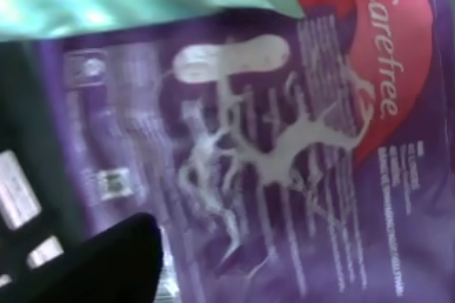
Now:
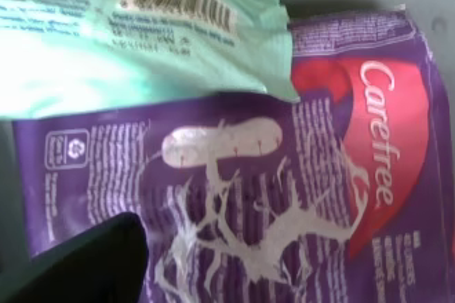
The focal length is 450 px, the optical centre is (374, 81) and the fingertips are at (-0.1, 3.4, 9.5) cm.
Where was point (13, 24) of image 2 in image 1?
out of view
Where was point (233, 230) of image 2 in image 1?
[247, 140]
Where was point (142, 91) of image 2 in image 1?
[149, 9]
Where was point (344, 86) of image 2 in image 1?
[348, 1]
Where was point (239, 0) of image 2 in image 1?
out of view
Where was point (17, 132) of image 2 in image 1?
[37, 53]
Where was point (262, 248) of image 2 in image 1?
[274, 156]
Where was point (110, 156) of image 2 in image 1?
[126, 74]
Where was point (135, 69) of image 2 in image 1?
out of view
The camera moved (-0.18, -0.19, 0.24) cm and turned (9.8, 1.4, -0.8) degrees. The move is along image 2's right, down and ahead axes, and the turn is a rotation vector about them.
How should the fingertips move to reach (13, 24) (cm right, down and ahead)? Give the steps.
Same point in image 1: out of view, so can't triangulate
Depth by eye ≈ 10.0 cm
Right of the camera ≈ -8.2 cm
Down from the camera ≈ -1.3 cm
From the fingertips = (right, down, depth) − fingertips = (-8.2, -1.3, 10.0) − (-0.1, 3.4, 9.5) = (-8.1, -4.7, 0.5) cm
Between the fingers? no
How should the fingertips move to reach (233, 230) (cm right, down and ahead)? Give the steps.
Same point in image 1: (247, 140)
Lens distortion: small
With the camera's turn undone = (247, 140) rotated by (-9.8, -1.4, 0.8) degrees = (229, 220)
Parallax in y = 220 − 230 = -10 px
Pixels from centre = 220 − 81 = 139 px
Depth = (focal length × move down − pixels from centre × move ahead) / parallax = (450 × (-0.19) − 139 × 0.24) / (-10) = (-85.5 − 33.36) / (-10) = -118.86 / (-10) = 11.9 cm
Right of the camera = (x − centre x) × depth / focal length = (233 − 374) × 11.9 / 450 = -3.7 cm
Down from the camera = (y − centre y) × depth / focal length = (230 − 81) × 11.9 / 450 = 3.9 cm
From the fingertips = (right, down, depth) − fingertips = (-3.7, 3.9, 11.9) − (-0.1, 3.4, 9.5) = (-3.6, 0.5, 2.4) cm
Between the fingers? no
